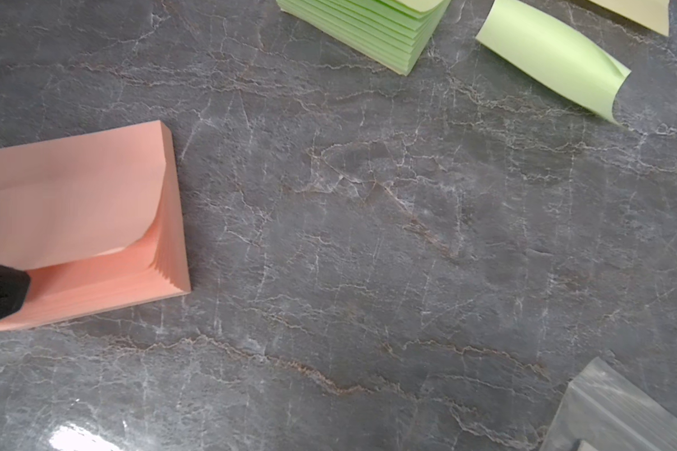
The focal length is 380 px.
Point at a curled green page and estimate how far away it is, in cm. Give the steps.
Location: (529, 37)
Edges: (488, 14), (616, 91)
Apparent span = sqrt((616 - 488)^2 + (91 - 14)^2) = 149 px
Actual span ≈ 7.6 cm
Depth = focal length * actual span / apparent span = 380 * 7.6 / 149 = 19.4 cm
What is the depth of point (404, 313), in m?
0.174
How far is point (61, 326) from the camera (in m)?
0.172
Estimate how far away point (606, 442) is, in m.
0.162
